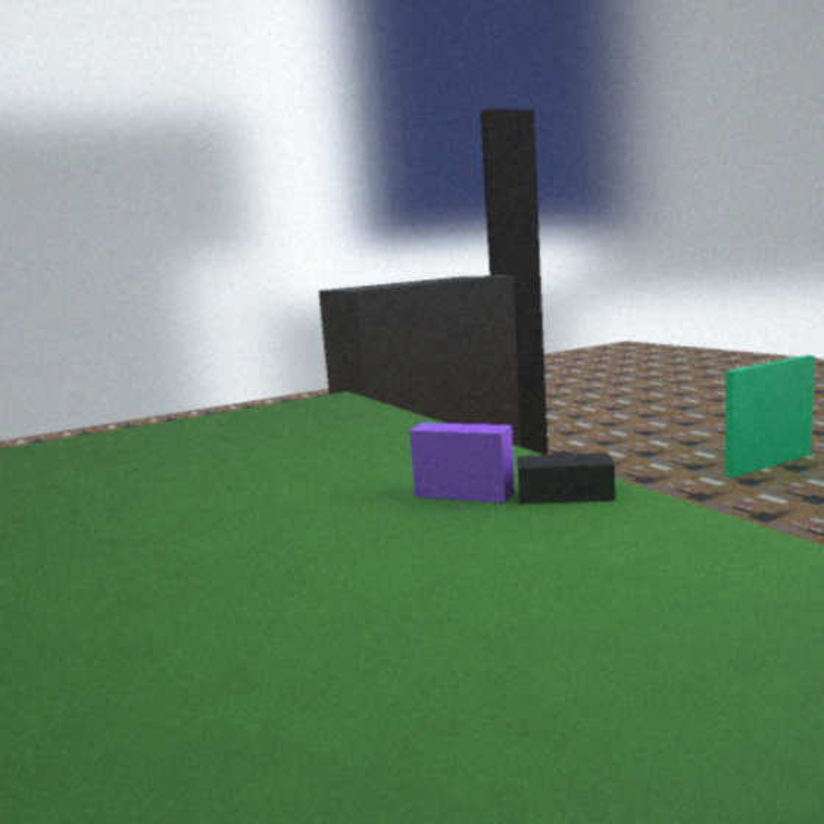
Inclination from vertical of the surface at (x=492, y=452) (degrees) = 0
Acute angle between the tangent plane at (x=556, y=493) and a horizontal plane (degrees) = 90
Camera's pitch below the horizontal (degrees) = 12
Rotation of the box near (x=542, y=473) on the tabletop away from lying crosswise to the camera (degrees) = 7
